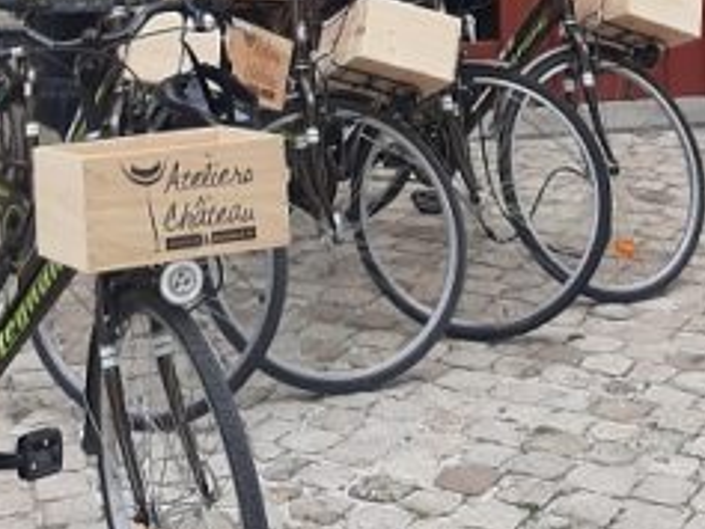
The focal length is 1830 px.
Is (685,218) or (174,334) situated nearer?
(174,334)

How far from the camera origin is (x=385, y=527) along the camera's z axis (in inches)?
145

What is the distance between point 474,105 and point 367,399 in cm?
87

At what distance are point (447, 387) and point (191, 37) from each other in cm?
107

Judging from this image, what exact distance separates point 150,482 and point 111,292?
1.03 ft

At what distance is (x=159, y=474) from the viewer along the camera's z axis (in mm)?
2978

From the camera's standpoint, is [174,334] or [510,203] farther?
[510,203]

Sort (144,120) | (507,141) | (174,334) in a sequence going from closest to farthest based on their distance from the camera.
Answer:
1. (174,334)
2. (144,120)
3. (507,141)

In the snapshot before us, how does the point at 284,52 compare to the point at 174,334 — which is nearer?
the point at 174,334

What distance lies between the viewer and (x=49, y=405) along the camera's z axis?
175 inches

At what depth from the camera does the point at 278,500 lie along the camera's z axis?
3836mm

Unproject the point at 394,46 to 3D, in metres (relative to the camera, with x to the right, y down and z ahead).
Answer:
(0.10, -0.53, 4.42)

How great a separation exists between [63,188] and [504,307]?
2383 mm

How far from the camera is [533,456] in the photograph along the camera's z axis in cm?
405

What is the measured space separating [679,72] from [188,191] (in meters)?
5.59

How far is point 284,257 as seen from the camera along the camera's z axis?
4081 mm

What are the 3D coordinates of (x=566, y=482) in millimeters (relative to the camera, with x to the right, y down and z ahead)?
(452, 461, 3892)

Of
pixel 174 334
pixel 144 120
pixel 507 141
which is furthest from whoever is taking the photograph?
pixel 507 141

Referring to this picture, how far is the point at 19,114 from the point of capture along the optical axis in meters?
4.91

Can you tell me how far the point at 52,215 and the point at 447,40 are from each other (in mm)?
1862

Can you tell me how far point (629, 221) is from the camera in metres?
5.59

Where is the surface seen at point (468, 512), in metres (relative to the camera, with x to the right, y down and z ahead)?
(0.24, 0.51, 3.76)

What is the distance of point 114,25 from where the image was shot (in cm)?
345
